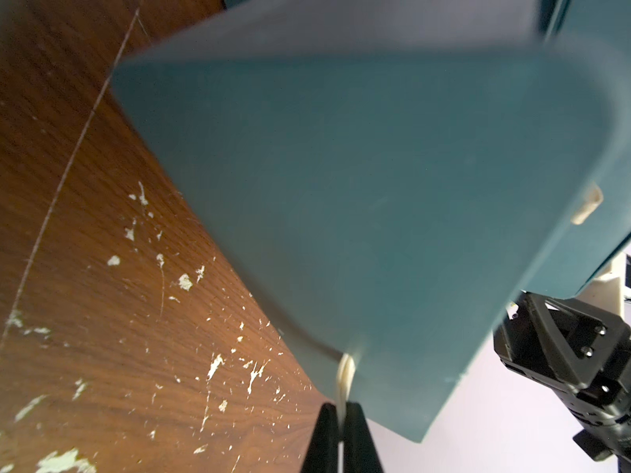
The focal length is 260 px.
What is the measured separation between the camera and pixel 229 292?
195mm

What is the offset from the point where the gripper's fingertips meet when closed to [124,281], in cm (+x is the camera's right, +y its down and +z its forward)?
(-9.6, -3.7, 3.9)

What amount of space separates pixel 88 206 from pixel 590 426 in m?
0.40

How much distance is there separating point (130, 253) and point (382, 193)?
130mm

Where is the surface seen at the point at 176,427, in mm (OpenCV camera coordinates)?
(-89, 115, 171)

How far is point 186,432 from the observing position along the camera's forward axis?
0.18 m

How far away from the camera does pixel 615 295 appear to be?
0.21m

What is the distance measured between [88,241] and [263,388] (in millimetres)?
205

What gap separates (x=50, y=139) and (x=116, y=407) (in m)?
0.12

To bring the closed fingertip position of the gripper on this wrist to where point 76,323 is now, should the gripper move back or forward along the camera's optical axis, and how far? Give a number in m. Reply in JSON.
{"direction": "forward", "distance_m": 0.025}

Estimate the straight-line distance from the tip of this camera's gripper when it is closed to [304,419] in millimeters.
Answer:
361

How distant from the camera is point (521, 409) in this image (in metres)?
0.56

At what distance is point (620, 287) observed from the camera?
0.21 metres

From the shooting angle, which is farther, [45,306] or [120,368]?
[120,368]

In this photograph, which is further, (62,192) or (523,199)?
(62,192)

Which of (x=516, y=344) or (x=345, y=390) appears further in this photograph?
(x=516, y=344)

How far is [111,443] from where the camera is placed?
0.444ft

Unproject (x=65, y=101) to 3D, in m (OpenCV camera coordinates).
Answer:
(-0.086, -0.043, 0.104)

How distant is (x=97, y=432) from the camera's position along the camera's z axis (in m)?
0.13

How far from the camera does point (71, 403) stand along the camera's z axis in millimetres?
118

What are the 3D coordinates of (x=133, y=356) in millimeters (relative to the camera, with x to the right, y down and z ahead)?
(-92, 58, 139)

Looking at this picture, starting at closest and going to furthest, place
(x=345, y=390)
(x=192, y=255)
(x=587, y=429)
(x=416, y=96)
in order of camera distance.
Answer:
(x=416, y=96), (x=345, y=390), (x=192, y=255), (x=587, y=429)

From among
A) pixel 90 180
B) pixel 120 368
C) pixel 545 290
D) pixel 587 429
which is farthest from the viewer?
pixel 587 429

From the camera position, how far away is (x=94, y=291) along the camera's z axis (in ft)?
0.39

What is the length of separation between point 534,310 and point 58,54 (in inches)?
12.02

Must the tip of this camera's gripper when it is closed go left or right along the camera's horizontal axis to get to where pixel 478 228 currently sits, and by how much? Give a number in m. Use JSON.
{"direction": "right", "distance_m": 0.019}

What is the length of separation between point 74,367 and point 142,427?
0.06m
